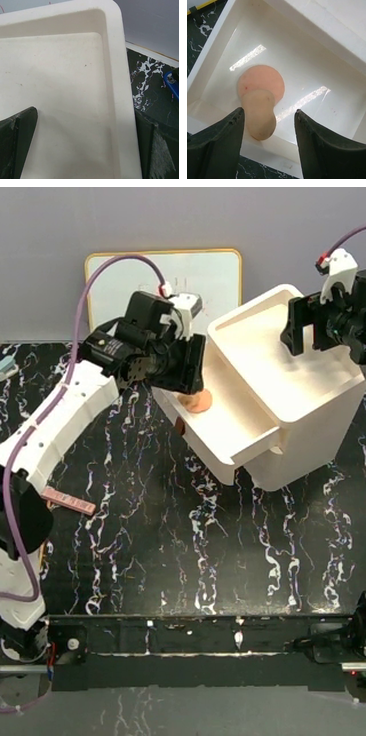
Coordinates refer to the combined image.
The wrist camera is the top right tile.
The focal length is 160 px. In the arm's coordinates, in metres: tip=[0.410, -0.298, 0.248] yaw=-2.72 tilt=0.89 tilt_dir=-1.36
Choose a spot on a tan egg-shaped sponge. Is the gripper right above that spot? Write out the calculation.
Tan egg-shaped sponge: pixel (259, 117)
Going straight down, the gripper lands at: (264, 107)
Gap right in the image ≈ -0.005 m
Gap up in the image ≈ -0.010 m
Image right, in the arm's axes = (cos(yaw), sin(yaw)) = (cos(-2.72), sin(-2.72)) = (-0.912, -0.409)
Image up, in the arm's axes = (-sin(yaw), cos(yaw)) = (0.409, -0.912)
Move = gap right × image right + gap up × image up = -0.005 × (-0.912, -0.409) + (-0.010) × (0.409, -0.912) = (0.000, 0.011) m
New position = tip + move = (0.410, -0.298) + (0.000, 0.011) = (0.410, -0.287) m
Distance to move = √(0.000² + 0.011²) = 0.011 m
Lined up (within 0.02 m)? 0.011 < 0.02, so yes
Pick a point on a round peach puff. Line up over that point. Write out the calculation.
Round peach puff: pixel (262, 79)
Going straight down, the gripper lands at: (264, 107)
Gap right in the image ≈ 0.005 m
Gap up in the image ≈ 0.032 m
Image right, in the arm's axes = (cos(yaw), sin(yaw)) = (cos(-2.72), sin(-2.72)) = (-0.912, -0.409)
Image up, in the arm's axes = (-sin(yaw), cos(yaw)) = (0.409, -0.912)
Move = gap right × image right + gap up × image up = 0.005 × (-0.912, -0.409) + 0.032 × (0.409, -0.912) = (0.009, -0.031) m
New position = tip + move = (0.410, -0.298) + (0.009, -0.031) = (0.419, -0.329) m
Distance to move = √(0.009² + (-0.031)²) = 0.032 m
Already lined up (within 0.02 m)? 0.032 ≥ 0.02, so no
